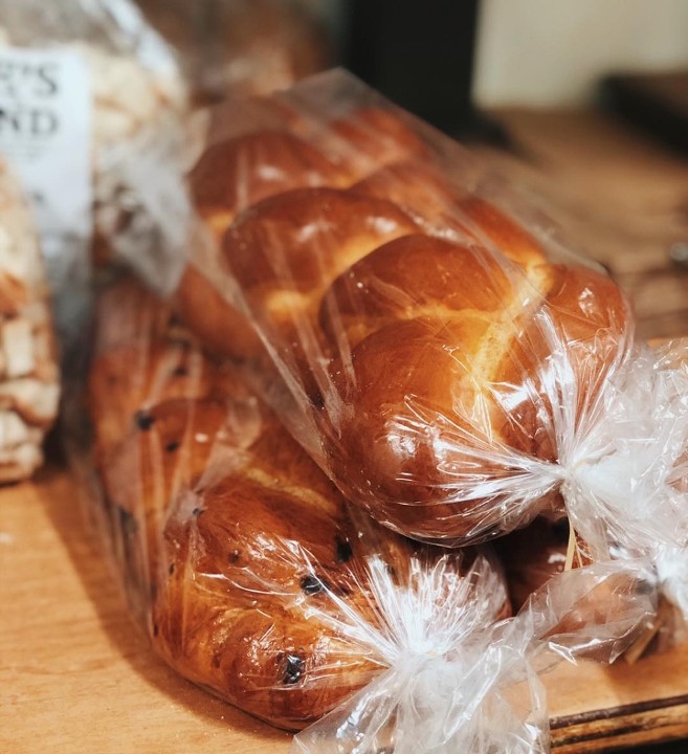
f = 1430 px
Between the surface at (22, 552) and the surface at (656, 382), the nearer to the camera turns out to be the surface at (656, 382).
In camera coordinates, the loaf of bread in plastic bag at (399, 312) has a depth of 53.3 centimetres.
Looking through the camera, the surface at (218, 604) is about 52.2 centimetres away.
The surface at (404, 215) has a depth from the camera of 60.2 centimetres.
